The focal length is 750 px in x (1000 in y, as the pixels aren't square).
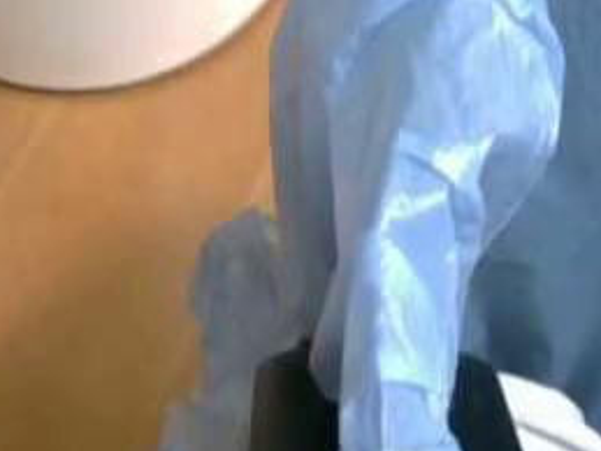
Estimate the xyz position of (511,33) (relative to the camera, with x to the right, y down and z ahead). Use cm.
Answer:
(3.1, -2.1, 11.2)

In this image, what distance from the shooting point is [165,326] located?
1.512 feet

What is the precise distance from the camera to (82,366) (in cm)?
44.5

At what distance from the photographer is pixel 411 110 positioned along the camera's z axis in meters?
0.105

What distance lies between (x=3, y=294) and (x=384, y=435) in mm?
416

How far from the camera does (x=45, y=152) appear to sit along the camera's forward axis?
0.499 metres

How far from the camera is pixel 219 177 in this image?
0.507 meters

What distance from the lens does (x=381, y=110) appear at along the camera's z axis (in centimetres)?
10.7

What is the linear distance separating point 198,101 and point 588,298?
34.5 cm

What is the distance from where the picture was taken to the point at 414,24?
110mm

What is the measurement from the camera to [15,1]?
46.0 centimetres

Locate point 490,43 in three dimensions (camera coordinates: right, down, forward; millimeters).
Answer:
(28, -19, 110)

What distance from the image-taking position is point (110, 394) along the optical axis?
1.442 feet

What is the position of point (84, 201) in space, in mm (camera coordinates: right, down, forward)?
(-140, -11, 488)
